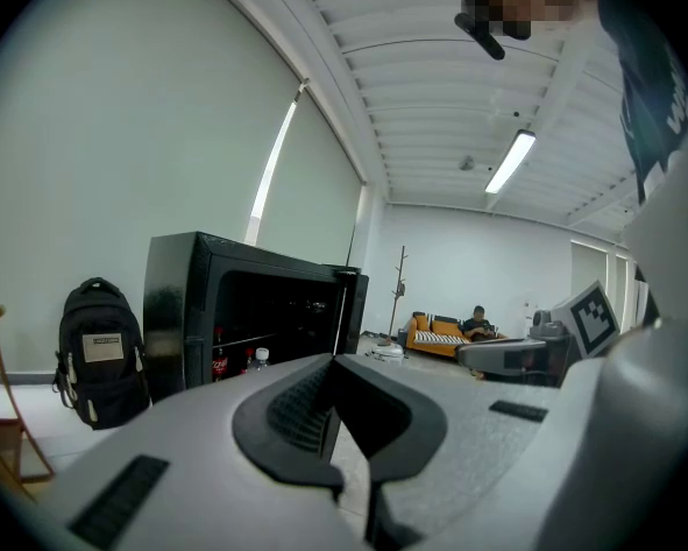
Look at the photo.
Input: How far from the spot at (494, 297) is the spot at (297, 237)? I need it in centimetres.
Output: 355.0 cm
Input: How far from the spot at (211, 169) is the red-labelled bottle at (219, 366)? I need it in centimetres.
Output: 87.4 cm
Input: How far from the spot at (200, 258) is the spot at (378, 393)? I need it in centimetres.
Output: 18.9 cm
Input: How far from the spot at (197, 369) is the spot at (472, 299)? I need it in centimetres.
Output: 373.6 cm
